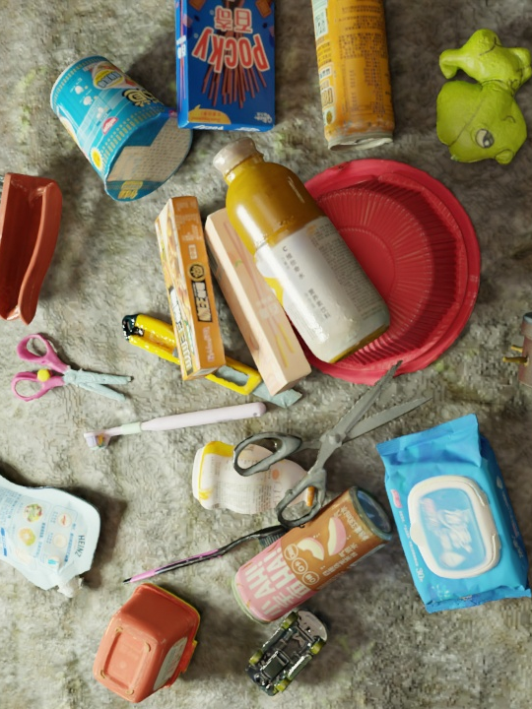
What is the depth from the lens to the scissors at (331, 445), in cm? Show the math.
Opposite edges: (280, 523), (428, 397)
Real size parallel to the image plane ≈ 16.5 cm
Size in the image = √((428 - 280)² + (523 - 397)²) = 194 px
Focal length ≈ 900 px
Distance = focal length × real size / size in the image = 900 × 16.5 / 194 = 76.5 cm
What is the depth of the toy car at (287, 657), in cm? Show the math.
Opposite edges: (318, 616), (258, 686)
Real size parallel to the image plane ≈ 8.5 cm
Size in the image = √((318 - 258)² + (686 - 616)²) = 92 px
Distance = focal length × real size / size in the image = 900 × 8.5 / 92 = 83.2 cm
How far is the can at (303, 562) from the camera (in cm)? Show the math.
Opposite edges: (241, 605), (381, 505)
Real size parallel to the image plane ≈ 15.3 cm
Size in the image = √((381 - 241)² + (605 - 505)²) = 172 px
Distance = focal length × real size / size in the image = 900 × 15.3 / 172 = 80.1 cm
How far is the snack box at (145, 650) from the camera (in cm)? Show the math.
Opposite edges: (175, 594), (122, 698)
Real size parallel to the image plane ≈ 11.1 cm
Size in the image = √((175 - 122)² + (698 - 594)²) = 117 px
Distance = focal length × real size / size in the image = 900 × 11.1 / 117 = 85.4 cm
